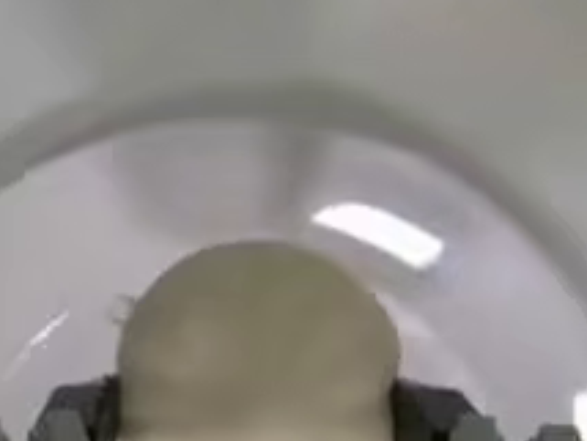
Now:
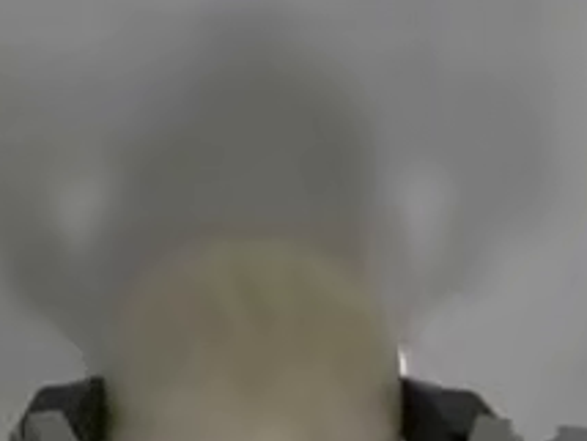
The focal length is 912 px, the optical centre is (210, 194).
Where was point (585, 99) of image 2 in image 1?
out of view
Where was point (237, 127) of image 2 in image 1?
out of view
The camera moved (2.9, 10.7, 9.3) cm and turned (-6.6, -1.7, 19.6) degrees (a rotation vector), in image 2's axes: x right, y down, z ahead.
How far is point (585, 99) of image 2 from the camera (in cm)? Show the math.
In image 1: out of view, so can't triangulate
Estimated depth: about 26.1 cm
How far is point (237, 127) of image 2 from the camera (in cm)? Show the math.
In image 1: out of view, so can't triangulate
Estimated depth: about 25.7 cm
